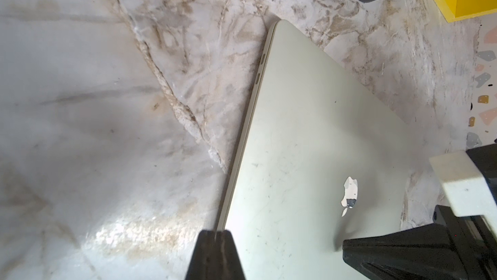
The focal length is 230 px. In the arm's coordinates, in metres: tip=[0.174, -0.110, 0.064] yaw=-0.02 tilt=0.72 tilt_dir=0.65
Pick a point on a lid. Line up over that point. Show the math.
Lid: pixel (302, 147)
Where the gripper would land: (166, 196)
Error right in the picture ≈ 0.118 m
Error up in the picture ≈ 0.017 m
Picture right, in the arm's axes = (cos(yaw), sin(yaw)) = (cos(-0.02), sin(-0.02)) = (1.000, -0.020)
Picture up, in the arm's axes = (-sin(yaw), cos(yaw)) = (0.020, 1.000)
Move = error right × picture right + error up × picture up = 0.118 × (1.000, -0.020) + 0.017 × (0.020, 1.000) = (0.118, 0.015) m
Target = tip + move = (0.174, -0.110) + (0.118, 0.015) = (0.292, -0.095) m
Distance to move = √(0.118² + 0.015²) = 0.119 m
Lined up to begin with (within 0.02 m)? 0.119 ≥ 0.02, so no
